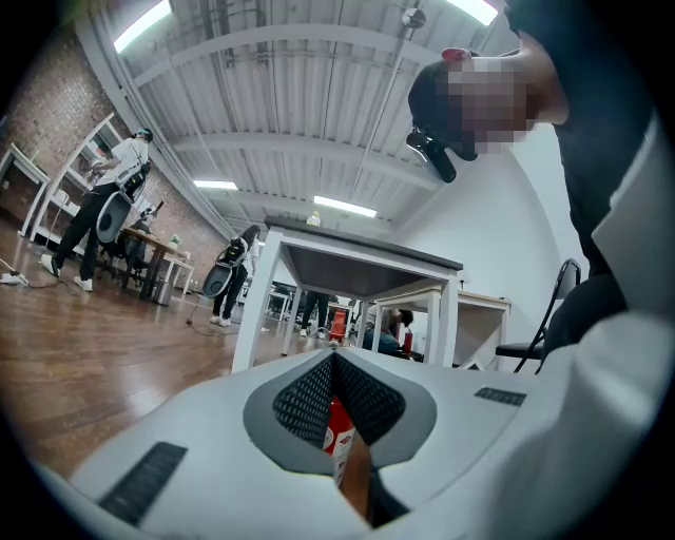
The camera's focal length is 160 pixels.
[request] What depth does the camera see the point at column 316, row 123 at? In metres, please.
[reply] Maybe 1.977 m.
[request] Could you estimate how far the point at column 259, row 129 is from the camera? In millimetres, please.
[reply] The point at column 259, row 129 sits about 2086 mm away.
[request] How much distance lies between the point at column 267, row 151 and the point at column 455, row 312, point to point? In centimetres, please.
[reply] Approximately 369.1 cm.
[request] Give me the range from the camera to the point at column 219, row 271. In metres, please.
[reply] 1.810 m, roughly.
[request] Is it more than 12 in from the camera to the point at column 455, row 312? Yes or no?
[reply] yes
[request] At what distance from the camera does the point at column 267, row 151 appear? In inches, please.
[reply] I'd say 101.3 in.
